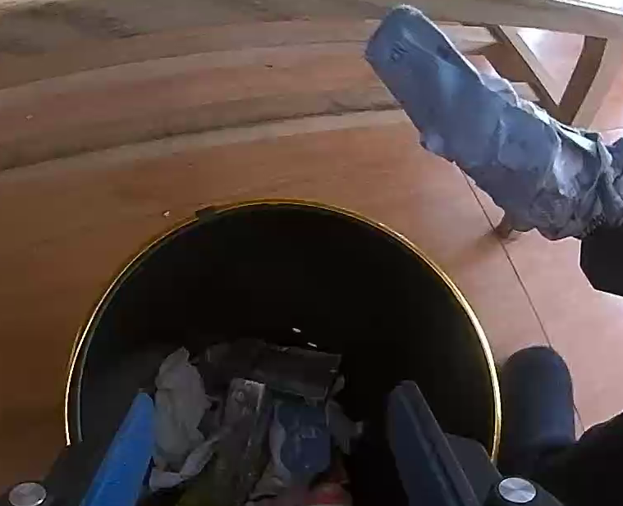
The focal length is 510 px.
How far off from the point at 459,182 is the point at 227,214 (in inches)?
19.35

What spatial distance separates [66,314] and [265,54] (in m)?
0.340

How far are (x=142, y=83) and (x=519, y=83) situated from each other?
1.632 ft

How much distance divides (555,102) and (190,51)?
0.361m

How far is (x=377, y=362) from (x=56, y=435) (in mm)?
327

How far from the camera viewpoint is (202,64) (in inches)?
16.17

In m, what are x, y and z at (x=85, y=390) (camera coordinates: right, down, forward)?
(-0.118, 0.073, 0.239)

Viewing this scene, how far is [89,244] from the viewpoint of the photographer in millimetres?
538

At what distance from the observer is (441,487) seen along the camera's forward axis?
8.1 centimetres

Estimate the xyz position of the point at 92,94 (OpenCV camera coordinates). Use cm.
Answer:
(-30.1, -22.5, 63.2)

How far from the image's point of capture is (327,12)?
0.444 ft

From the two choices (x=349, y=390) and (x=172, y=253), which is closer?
(x=172, y=253)

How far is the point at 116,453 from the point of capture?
85 mm

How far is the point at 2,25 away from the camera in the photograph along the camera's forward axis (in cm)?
9.9

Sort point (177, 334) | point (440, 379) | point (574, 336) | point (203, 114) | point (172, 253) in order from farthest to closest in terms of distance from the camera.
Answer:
point (574, 336) → point (177, 334) → point (203, 114) → point (440, 379) → point (172, 253)

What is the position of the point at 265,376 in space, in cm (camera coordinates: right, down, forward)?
(-4.1, 11.4, 45.3)

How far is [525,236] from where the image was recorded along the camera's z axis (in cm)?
68.8

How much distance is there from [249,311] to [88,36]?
13.41 inches

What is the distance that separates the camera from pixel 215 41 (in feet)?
1.348

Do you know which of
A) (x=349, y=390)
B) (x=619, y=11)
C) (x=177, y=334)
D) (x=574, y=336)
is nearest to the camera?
(x=619, y=11)

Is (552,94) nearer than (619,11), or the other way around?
(619,11)

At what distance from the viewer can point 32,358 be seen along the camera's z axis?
0.466 m
